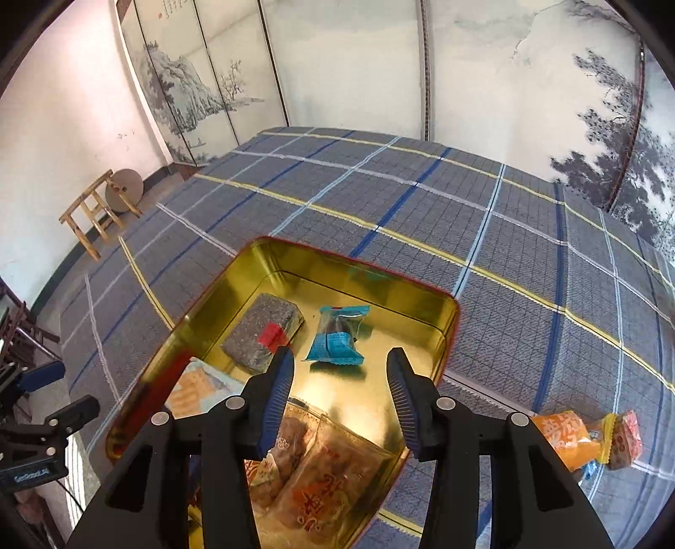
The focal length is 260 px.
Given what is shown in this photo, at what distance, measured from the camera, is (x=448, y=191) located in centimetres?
30.9

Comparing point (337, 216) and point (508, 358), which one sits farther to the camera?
point (337, 216)

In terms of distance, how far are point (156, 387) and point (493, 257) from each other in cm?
32.9

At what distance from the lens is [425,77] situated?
431 mm

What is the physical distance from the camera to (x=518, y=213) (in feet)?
0.884

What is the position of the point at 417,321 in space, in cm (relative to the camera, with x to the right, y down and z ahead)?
(6.3, 2.8, 19.9)

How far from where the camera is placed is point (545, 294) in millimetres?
195

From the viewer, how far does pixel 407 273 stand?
23.5cm

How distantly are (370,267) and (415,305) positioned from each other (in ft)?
0.142

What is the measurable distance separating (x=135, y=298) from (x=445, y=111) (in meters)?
0.706

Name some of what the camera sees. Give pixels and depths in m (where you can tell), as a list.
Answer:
- small red-yellow snack [624,439]
- red label [274,337]: 0.180 m
- soda cracker box [198,387]: 0.156 m
- blue-wrapped snack [337,335]: 0.174 m
- orange packet [565,435]

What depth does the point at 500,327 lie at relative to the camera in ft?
0.607

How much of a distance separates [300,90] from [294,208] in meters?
0.609

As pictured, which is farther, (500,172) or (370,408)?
(500,172)

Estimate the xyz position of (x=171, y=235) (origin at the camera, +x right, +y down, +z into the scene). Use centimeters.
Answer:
(-26.1, -8.0, 33.9)

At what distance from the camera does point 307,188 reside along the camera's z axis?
0.350m

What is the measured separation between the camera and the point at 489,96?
37.4cm

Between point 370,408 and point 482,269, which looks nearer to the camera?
point 370,408
